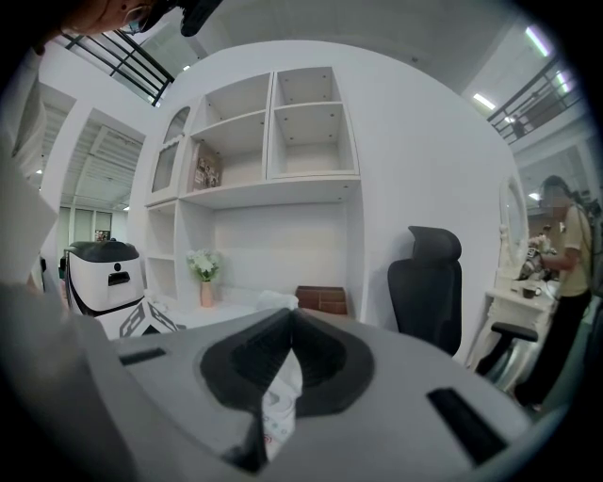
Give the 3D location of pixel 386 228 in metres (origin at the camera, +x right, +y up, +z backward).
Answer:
(0.403, 0.053, -0.576)

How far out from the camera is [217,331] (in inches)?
2.42

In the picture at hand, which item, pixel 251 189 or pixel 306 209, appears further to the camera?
pixel 306 209

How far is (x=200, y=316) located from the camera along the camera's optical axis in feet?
1.594

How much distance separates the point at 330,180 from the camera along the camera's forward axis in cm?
39.4

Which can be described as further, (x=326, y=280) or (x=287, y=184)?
(x=326, y=280)

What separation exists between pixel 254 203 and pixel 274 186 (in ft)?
0.758

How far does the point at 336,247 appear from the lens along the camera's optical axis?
612mm

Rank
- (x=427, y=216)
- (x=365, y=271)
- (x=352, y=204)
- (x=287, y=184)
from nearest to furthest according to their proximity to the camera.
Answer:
(x=365, y=271) → (x=287, y=184) → (x=352, y=204) → (x=427, y=216)

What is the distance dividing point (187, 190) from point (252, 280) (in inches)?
20.03

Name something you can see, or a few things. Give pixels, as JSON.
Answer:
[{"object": "wet wipe", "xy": [278, 396]}]

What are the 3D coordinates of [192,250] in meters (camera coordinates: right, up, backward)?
(-0.456, -0.047, -0.539)

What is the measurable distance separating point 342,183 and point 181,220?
642mm

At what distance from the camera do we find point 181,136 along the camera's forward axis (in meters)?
0.475

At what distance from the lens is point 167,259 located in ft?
1.582

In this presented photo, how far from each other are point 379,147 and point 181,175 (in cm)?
93.3

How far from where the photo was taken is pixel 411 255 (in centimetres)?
55.3

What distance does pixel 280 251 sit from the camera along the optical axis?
65.1 cm
